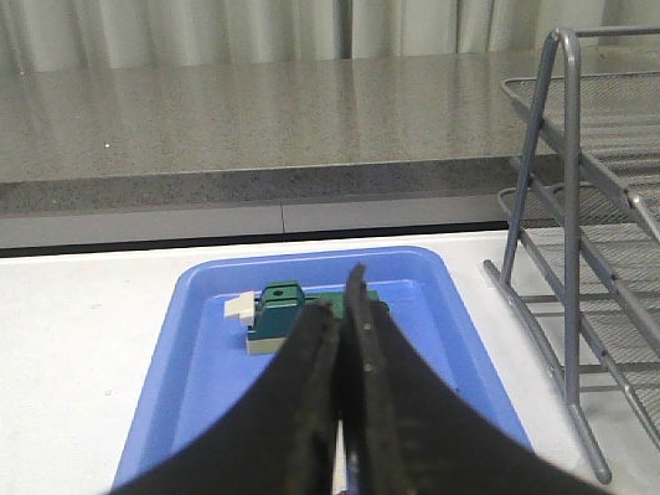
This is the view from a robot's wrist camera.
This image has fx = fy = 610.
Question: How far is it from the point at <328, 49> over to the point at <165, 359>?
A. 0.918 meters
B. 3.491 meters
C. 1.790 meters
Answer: A

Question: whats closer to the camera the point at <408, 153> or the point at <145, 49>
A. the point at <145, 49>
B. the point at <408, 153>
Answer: B

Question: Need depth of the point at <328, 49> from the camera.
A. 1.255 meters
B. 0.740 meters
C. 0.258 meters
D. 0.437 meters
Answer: A

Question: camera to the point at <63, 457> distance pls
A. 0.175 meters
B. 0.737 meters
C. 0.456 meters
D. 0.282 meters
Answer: C

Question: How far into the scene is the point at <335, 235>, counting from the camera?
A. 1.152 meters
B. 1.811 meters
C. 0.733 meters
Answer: C

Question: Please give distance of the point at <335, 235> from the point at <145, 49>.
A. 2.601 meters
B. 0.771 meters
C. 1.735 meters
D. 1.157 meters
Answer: B

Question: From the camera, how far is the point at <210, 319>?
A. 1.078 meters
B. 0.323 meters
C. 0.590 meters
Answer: C

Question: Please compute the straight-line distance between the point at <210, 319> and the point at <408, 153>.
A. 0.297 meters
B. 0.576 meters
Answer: A

